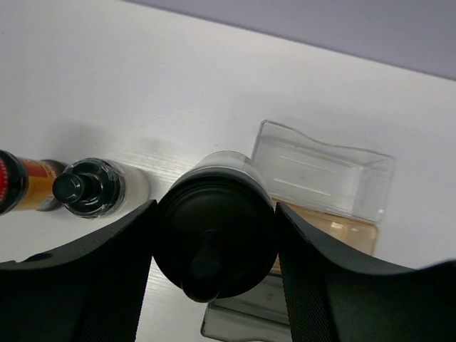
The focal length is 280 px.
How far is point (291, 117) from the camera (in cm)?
37.8
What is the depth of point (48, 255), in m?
0.078
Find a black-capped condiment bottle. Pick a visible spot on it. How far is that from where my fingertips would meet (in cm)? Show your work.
Where the fingertips would meet: at (215, 206), depth ≈ 14.9 cm
Black-capped condiment bottle: at (95, 188), depth ≈ 25.3 cm
Ahead = object depth - fingertip depth = 25.3 - 14.9 = 10.4 cm
Right of the fingertips ≈ -11.4 cm
Down from the fingertips ≈ -0.3 cm
Distance = sqrt(ahead^2 + right^2 + down^2) = sqrt(10.4^2 + (-11.4)^2 + (-0.3)^2) = 15.4 cm
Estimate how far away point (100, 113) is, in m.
0.377
